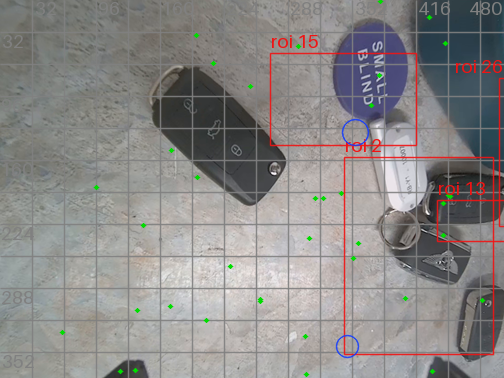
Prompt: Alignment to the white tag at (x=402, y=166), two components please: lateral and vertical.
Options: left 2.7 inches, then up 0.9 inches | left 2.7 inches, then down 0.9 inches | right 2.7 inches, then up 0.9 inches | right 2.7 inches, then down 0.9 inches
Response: right 2.7 inches, then up 0.9 inches

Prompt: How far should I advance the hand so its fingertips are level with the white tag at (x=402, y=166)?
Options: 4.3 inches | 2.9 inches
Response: 4.3 inches

